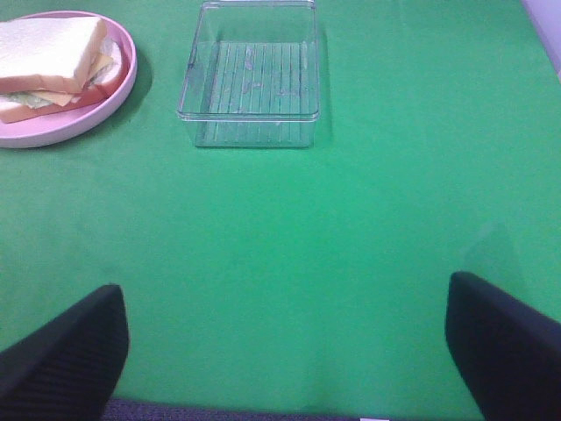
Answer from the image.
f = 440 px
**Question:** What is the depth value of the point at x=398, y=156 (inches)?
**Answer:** 17.0

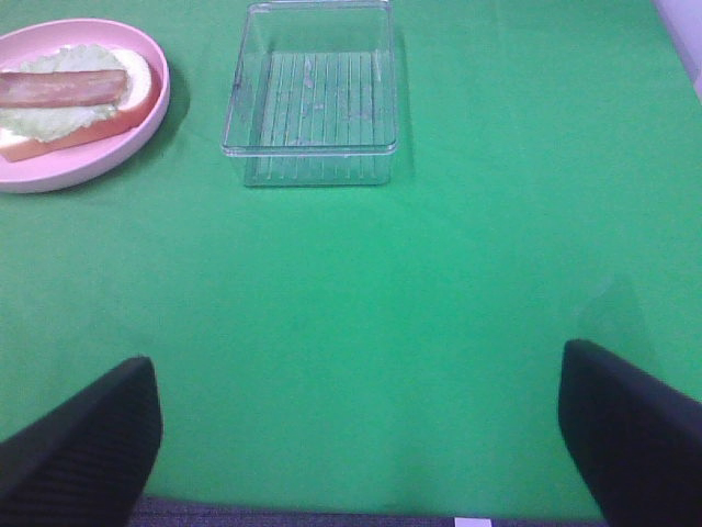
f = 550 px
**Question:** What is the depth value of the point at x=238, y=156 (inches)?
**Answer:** 16.2

